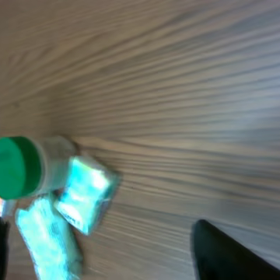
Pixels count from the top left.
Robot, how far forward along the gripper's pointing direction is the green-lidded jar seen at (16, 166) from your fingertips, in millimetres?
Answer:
140 mm in the pointing direction.
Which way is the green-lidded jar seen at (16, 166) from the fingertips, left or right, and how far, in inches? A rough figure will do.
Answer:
I'd say 3 in left.
